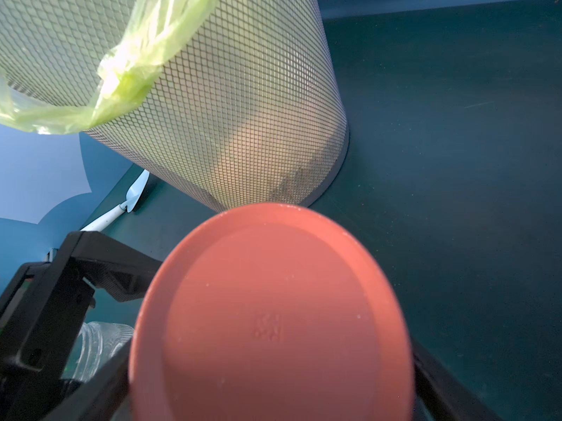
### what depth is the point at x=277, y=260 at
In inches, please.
Looks like 2.9 inches.

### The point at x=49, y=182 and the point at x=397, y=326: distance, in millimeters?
Close to 725 millimeters.

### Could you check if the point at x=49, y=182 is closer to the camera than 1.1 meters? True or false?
true

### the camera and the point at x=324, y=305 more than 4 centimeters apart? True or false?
true

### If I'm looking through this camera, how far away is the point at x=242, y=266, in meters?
About 0.074 meters.

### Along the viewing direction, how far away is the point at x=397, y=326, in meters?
0.069 meters from the camera.

